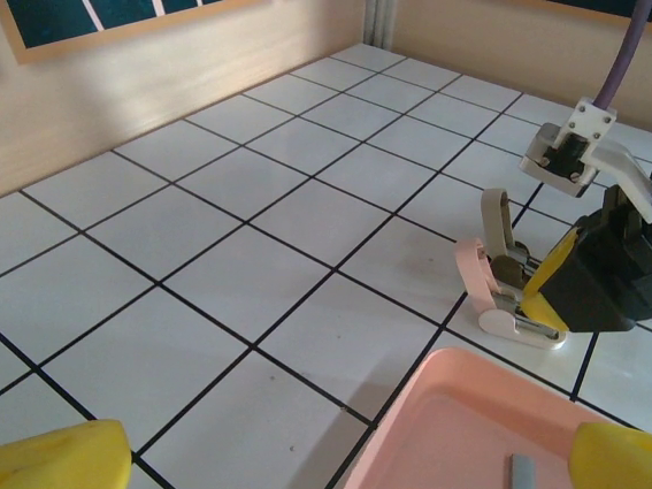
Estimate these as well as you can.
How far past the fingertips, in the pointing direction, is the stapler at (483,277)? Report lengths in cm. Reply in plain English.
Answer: Looking down the gripper's axis, the fingertips are behind the stapler at (483,277) by 22.0 cm.
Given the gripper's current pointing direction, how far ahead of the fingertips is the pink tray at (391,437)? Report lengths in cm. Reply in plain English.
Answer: In the gripper's forward direction, the gap from the tips to the pink tray at (391,437) measures 13.4 cm.
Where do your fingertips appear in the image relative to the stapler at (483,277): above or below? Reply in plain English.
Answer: In the image, the fingertips are below the stapler at (483,277).
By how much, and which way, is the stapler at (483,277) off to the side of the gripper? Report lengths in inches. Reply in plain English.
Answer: To line the gripper up with the stapler at (483,277), it needs to move 3.8 in to the right.
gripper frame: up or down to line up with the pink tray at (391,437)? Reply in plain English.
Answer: To aim directly at the pink tray at (391,437), the end effector must shift, in its own frame, down.
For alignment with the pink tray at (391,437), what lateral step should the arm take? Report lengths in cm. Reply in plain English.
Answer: The horizontal offset in the image from the tool tip to the pink tray at (391,437) is 2.7 cm to the right.
